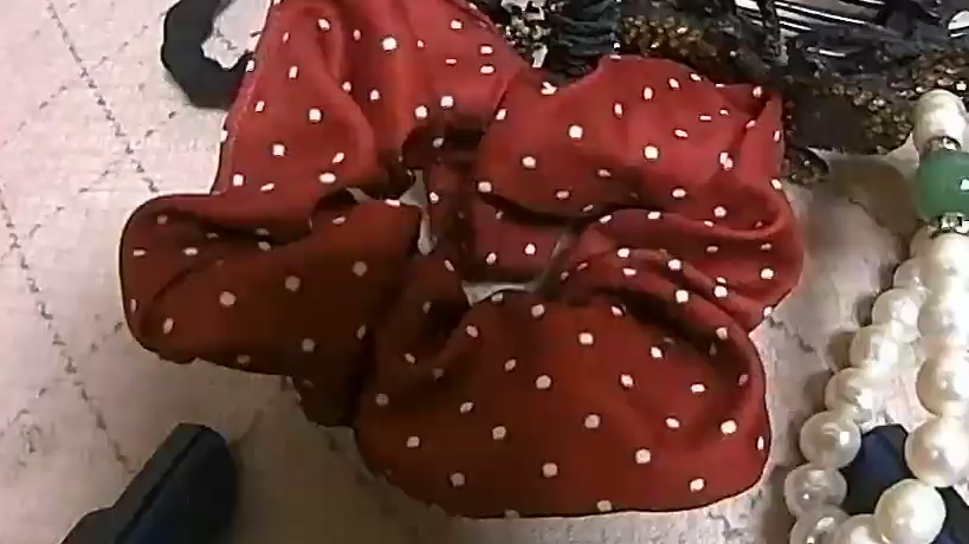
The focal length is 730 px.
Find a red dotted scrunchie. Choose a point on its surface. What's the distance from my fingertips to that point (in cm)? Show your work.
Where the fingertips would meet: at (542, 412), depth ≈ 13.1 cm
Red dotted scrunchie: at (514, 274), depth ≈ 10.3 cm
Ahead = object depth − fingertip depth = 10.3 − 13.1 = -2.8 cm
Right of the fingertips ≈ -0.4 cm
Down from the fingertips ≈ -2.7 cm
Straight-line distance = √(ahead² + right² + down²) = √((-2.8)² + (-0.4)² + (-2.7)²) = 3.9 cm
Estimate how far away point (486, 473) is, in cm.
8.3
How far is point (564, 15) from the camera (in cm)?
10.9
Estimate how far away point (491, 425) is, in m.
0.085
